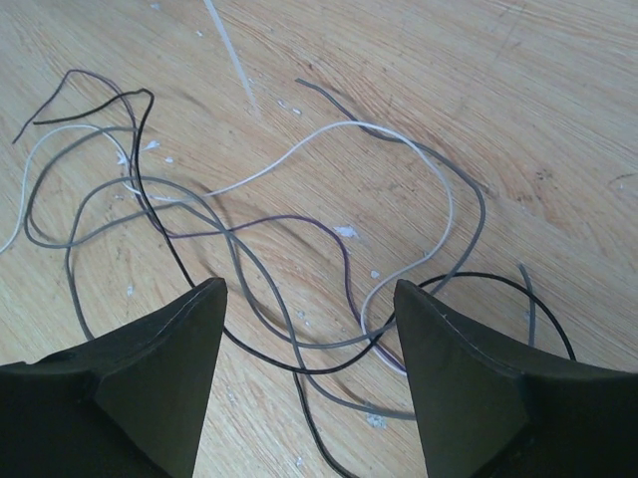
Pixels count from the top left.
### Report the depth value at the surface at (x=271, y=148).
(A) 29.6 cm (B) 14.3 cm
(A)

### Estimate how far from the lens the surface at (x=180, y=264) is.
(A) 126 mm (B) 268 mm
(B)

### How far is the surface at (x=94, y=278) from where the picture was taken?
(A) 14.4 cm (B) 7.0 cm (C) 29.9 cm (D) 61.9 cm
(C)

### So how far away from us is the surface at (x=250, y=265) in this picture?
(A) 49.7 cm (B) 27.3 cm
(B)

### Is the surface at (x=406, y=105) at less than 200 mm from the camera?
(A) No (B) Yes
(A)

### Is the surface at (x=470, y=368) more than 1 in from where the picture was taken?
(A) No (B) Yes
(B)

